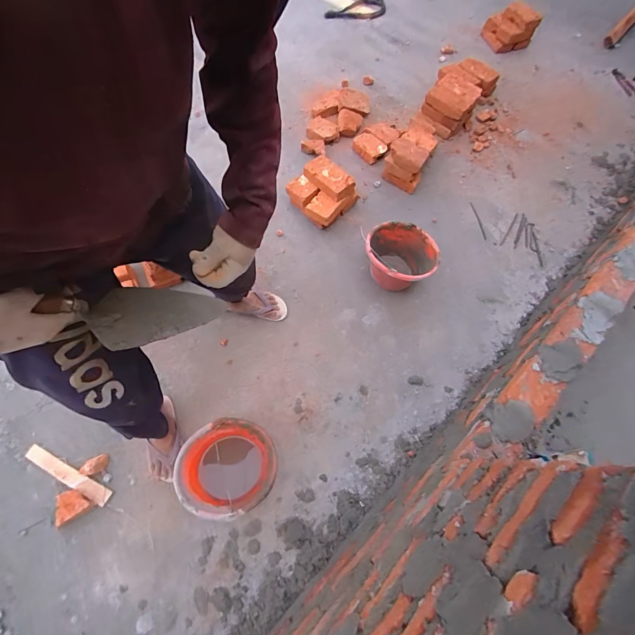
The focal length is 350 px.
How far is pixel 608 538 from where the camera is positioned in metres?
0.356

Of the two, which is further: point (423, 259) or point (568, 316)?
point (423, 259)

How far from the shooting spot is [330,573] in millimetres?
883

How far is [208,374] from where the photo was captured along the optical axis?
1156mm

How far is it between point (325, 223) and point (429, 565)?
1067mm

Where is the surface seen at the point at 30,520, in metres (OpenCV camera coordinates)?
(-0.784, 0.549, 0.956)

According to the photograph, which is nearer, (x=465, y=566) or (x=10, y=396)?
(x=465, y=566)

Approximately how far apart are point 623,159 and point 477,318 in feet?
3.793

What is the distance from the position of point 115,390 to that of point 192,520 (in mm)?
610

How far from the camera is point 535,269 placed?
1412mm

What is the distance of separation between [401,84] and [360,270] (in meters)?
1.229

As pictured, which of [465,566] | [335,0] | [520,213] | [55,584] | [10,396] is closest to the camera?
[465,566]

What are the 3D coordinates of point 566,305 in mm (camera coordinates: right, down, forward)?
(772, -41, 1122)

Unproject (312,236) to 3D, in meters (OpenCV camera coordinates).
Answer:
(-0.021, -0.324, 1.373)

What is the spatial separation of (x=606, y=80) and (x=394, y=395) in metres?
2.225

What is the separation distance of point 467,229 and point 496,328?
0.443 meters

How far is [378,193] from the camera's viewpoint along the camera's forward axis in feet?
5.089

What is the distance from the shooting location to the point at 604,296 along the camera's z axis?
1.057 m

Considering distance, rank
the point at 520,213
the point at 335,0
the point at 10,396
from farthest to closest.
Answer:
the point at 335,0
the point at 520,213
the point at 10,396

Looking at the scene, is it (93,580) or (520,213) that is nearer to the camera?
(93,580)

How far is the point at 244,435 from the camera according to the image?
101.5 cm

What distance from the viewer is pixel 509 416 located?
0.882 meters

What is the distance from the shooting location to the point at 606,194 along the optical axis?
5.448ft
